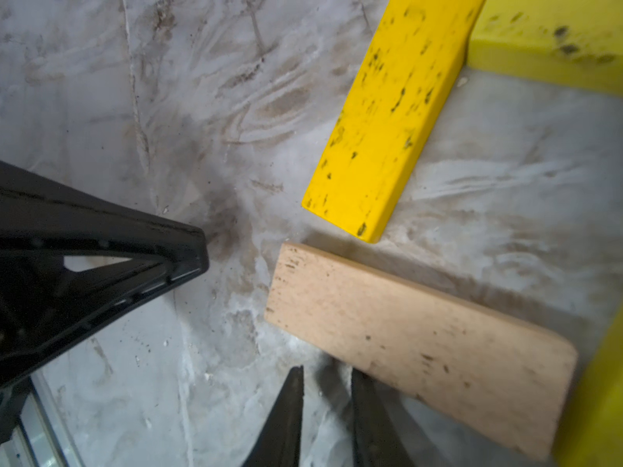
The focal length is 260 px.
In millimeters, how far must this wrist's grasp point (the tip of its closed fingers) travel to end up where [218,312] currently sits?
64

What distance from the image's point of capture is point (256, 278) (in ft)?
0.399

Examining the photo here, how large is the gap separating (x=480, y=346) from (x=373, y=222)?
0.043m

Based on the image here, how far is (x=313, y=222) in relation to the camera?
110 mm

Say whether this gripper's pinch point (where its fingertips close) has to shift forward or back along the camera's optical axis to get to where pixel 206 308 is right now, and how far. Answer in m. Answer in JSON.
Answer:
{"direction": "forward", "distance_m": 0.039}

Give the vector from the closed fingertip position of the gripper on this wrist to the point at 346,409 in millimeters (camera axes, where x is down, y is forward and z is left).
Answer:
(12, 3, -7)

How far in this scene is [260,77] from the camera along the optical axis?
0.130m

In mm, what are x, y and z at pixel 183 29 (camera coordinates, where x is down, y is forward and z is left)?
(-113, 159, 75)

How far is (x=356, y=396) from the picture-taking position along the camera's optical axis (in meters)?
0.078

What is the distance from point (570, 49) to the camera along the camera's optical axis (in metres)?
0.064

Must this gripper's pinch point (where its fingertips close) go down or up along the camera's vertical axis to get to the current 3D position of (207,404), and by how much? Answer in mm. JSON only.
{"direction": "down", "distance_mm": 26}

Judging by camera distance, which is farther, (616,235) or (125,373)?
(125,373)

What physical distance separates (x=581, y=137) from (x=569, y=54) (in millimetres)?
22

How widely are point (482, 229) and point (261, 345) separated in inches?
3.85

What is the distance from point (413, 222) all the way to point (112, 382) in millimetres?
192

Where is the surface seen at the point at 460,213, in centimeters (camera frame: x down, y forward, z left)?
(-0.6, 8.5, -5.0)

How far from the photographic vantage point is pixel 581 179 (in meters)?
0.071

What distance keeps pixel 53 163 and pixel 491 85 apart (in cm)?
29.8

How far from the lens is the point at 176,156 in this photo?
0.154m

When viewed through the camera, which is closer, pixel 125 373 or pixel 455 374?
pixel 455 374

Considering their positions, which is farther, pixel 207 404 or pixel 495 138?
pixel 207 404

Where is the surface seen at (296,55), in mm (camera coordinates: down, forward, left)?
(-77, 121, 6)

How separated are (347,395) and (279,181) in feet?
0.284

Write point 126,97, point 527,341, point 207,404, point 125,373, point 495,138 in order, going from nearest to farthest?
point 527,341 < point 495,138 < point 207,404 < point 125,373 < point 126,97

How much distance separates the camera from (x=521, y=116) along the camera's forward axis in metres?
0.079

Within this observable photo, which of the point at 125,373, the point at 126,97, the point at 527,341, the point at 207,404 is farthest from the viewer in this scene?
the point at 126,97

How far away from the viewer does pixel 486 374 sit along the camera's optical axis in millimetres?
65
